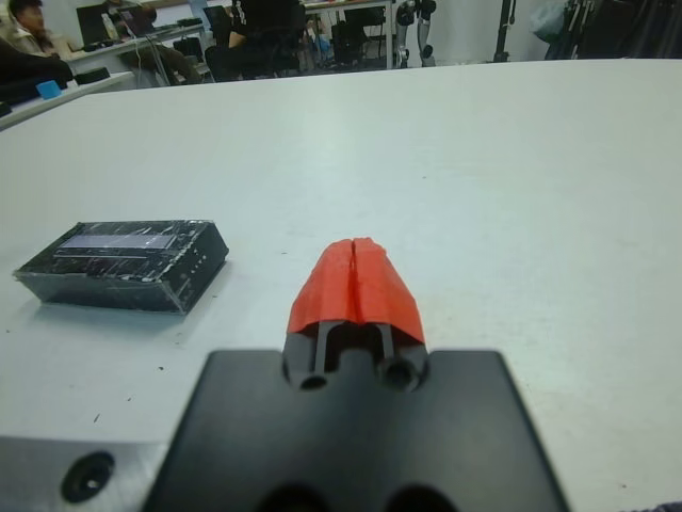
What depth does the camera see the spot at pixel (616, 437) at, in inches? approx. 4.2 inches
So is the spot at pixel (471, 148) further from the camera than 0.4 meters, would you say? no
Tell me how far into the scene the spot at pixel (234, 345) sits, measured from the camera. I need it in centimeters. approx. 15.5 centimeters
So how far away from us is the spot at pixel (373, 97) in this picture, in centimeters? approx. 45.2 centimeters
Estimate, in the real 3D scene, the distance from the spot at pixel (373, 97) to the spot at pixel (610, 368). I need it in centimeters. approx. 44.3 centimeters
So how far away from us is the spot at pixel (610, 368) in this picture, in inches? approx. 4.9 inches
